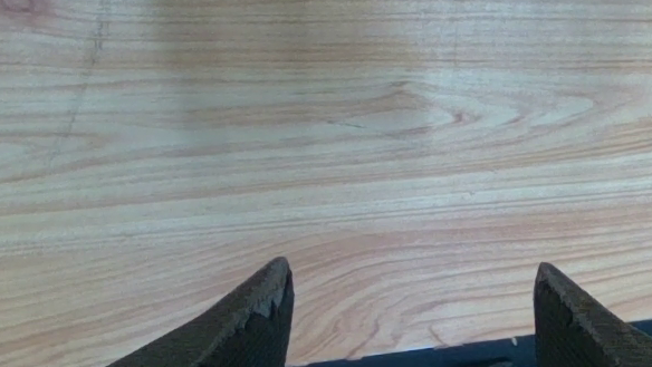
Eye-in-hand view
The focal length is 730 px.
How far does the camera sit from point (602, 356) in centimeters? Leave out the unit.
9.2
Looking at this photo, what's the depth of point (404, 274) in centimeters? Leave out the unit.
20.3
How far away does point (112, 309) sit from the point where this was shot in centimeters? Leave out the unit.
19.8
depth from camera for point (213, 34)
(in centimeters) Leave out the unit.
15.9
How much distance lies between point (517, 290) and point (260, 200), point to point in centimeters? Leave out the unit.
8.3
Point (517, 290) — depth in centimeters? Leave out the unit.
21.2
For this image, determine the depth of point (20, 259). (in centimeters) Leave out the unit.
18.6
